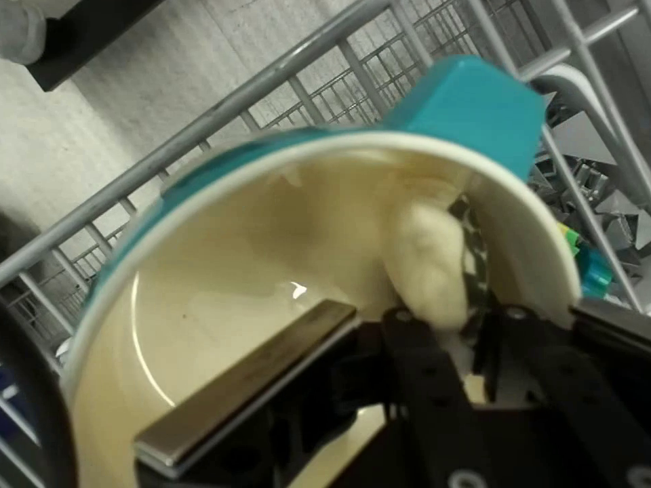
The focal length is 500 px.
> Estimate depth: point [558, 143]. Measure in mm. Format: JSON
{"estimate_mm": 589}
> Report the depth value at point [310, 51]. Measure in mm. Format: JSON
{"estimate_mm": 169}
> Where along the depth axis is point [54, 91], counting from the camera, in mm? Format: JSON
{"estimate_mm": 978}
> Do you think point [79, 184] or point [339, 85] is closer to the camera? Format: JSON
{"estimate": "point [339, 85]"}
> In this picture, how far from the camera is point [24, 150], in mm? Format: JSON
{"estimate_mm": 1036}
